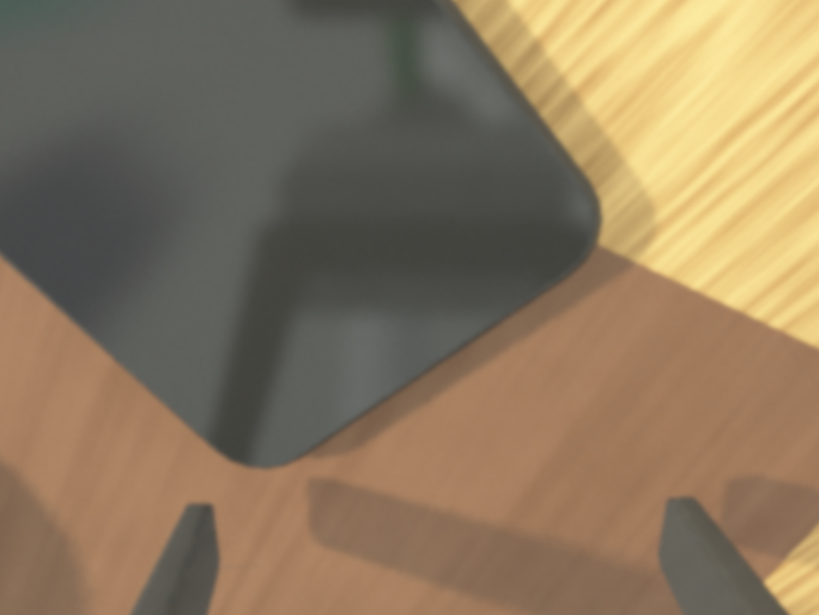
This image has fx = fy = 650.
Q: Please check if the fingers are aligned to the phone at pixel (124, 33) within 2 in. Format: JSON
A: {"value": false}
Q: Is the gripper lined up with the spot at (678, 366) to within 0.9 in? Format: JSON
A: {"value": false}
